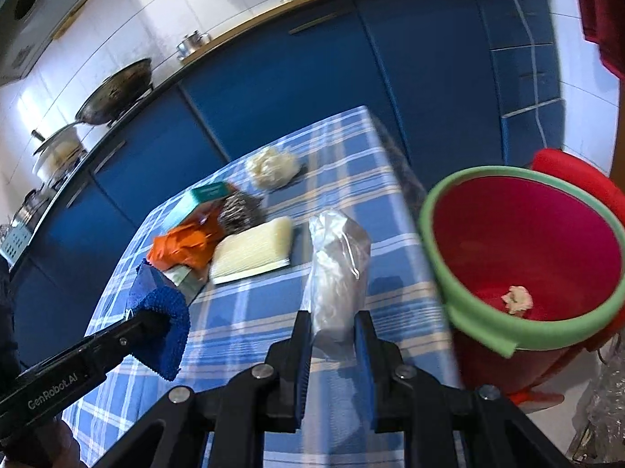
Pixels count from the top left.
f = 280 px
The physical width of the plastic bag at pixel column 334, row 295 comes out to 2.8 centimeters.
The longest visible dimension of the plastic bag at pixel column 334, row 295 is 7.3 centimeters.
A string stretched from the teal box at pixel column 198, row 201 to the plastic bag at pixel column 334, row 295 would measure 19.5 centimeters.
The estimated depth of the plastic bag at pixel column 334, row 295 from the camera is 12.2 centimeters.
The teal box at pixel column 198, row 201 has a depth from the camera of 24.9 centimeters.
